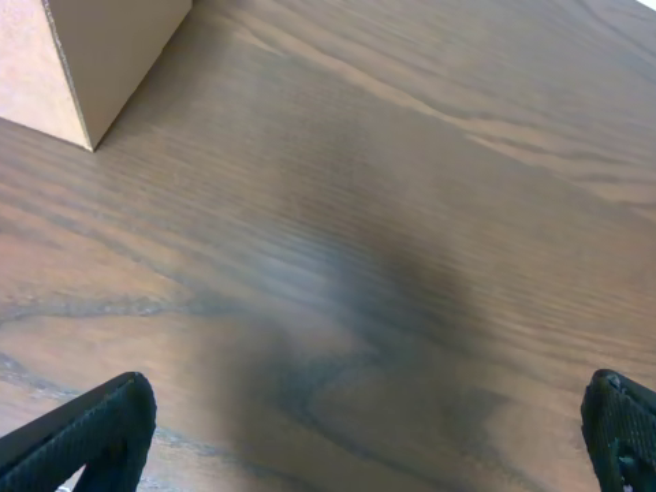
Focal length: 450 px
Measured against the claw, the tan box @ (44,62) lies left.
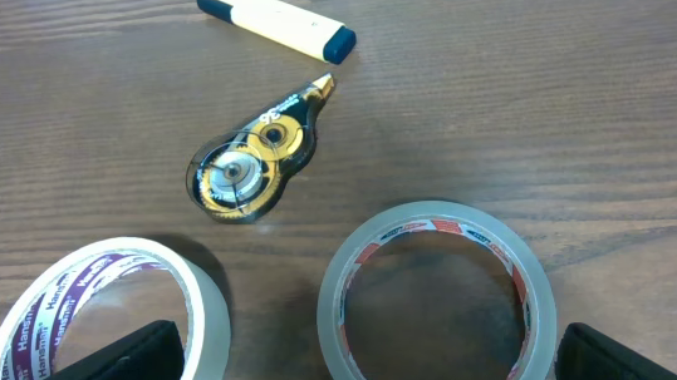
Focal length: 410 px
Measured against the claw, the white tape roll @ (428,216) lies right.
